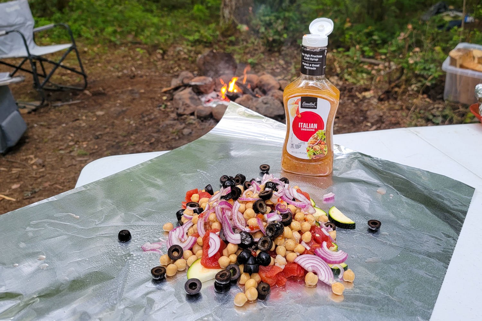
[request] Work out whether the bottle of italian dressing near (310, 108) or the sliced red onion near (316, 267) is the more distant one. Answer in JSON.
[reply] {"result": "bottle of italian dressing"}
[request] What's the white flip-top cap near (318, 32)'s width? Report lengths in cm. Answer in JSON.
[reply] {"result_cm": 3.1}
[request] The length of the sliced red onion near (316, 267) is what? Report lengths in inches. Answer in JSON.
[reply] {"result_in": 1.9}
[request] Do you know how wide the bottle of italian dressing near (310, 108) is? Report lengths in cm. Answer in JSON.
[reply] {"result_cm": 7.2}
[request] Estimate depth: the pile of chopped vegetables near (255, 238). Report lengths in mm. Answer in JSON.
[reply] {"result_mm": 707}
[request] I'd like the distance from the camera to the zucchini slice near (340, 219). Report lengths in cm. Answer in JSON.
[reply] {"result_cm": 76.8}
